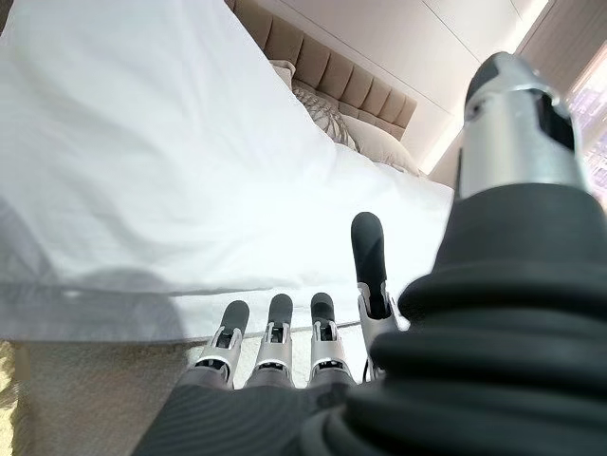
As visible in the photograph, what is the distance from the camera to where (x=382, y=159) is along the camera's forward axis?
5.230ft

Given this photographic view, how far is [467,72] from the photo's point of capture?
223.5cm

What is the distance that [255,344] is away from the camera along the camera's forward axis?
11.24 inches

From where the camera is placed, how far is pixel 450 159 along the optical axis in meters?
2.77
